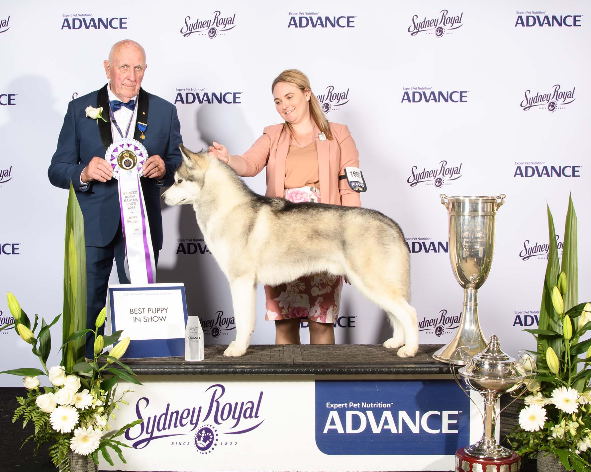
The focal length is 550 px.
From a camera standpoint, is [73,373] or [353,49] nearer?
[73,373]

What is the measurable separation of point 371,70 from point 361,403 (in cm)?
327

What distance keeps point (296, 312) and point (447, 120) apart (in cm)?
242

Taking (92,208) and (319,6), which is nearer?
(92,208)

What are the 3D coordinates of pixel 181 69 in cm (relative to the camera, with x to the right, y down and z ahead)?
(-105, -153, 509)

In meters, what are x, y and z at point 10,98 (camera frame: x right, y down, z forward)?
(-2.63, -1.27, 5.09)

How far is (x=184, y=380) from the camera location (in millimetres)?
2935

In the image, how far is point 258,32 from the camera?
5086 mm

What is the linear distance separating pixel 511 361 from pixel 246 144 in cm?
326

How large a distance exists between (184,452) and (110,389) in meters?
0.52

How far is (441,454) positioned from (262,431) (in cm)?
96

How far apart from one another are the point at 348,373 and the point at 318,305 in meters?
1.16

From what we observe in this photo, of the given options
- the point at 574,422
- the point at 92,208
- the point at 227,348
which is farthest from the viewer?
the point at 92,208

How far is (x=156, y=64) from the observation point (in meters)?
5.07

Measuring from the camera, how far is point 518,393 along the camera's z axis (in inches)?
117

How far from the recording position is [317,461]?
2935mm

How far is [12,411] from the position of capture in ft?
13.9

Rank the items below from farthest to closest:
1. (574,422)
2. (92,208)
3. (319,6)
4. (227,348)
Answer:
(319,6), (92,208), (227,348), (574,422)

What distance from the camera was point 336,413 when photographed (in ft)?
9.63

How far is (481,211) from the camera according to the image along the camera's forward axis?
10.2 feet

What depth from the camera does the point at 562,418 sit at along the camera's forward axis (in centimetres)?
271

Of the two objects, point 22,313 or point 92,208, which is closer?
point 22,313

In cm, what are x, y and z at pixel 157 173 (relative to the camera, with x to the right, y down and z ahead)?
(-98, -45, 396)
